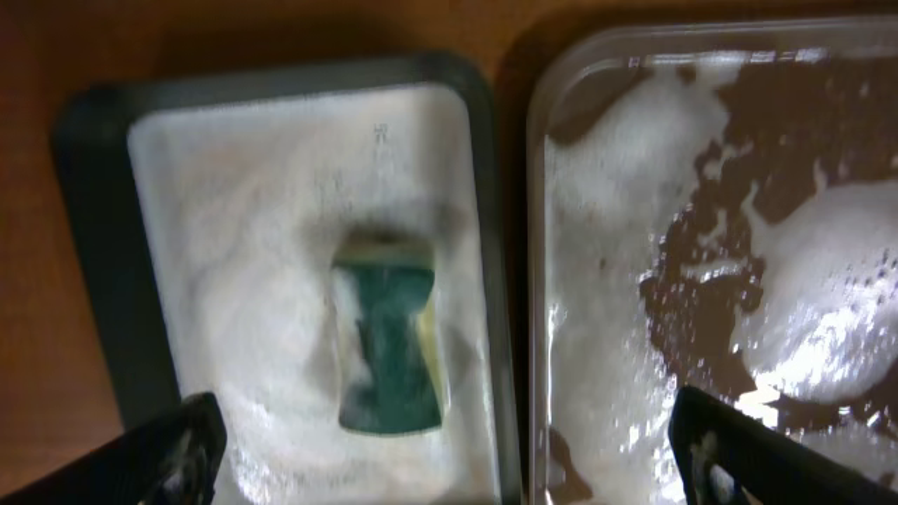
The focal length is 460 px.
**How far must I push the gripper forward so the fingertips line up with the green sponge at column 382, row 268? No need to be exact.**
5 in

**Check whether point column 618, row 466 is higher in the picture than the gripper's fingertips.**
No

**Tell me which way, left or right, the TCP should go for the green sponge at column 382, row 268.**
Left

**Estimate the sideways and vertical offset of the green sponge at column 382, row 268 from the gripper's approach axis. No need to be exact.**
Left 1 in, then down 1 in

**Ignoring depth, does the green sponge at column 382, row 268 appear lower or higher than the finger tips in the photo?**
Higher

